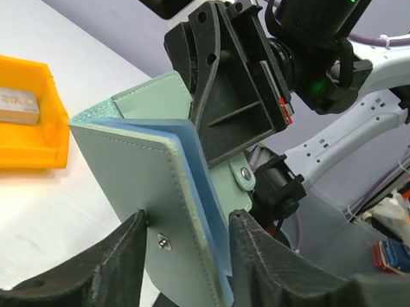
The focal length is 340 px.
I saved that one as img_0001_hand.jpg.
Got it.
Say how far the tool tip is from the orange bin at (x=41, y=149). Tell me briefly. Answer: About 383 mm straight-line.
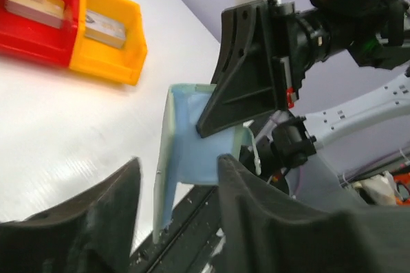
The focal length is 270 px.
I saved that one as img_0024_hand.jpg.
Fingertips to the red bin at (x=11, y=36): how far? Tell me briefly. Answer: 374 mm in a straight line.
